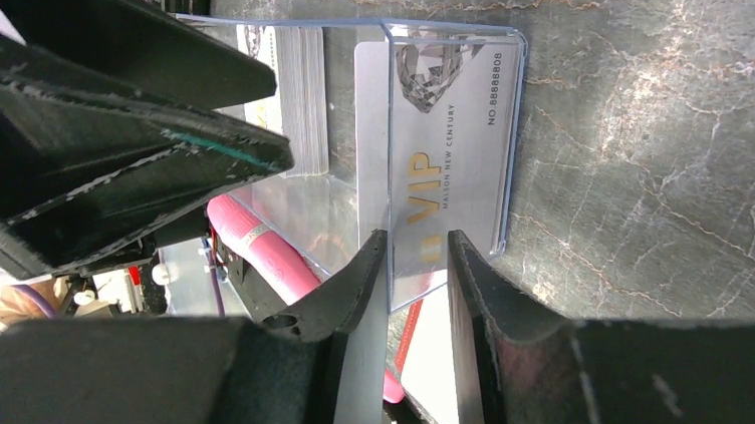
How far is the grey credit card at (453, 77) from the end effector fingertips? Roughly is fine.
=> 5 centimetres
